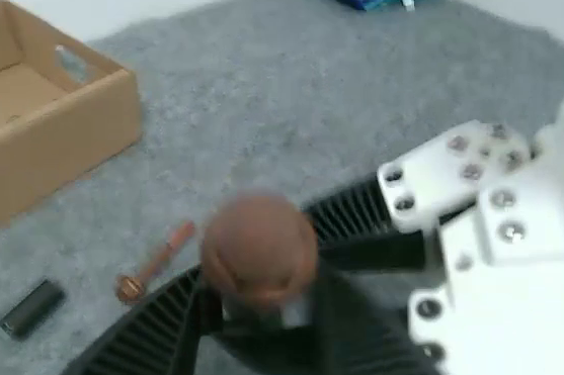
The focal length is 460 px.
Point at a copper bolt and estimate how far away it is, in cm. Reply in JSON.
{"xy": [130, 287], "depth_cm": 27.9}
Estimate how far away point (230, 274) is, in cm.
10.8
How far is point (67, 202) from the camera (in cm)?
34.2
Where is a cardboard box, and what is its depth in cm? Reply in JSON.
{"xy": [22, 122], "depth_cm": 29.6}
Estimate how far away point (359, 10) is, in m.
0.609
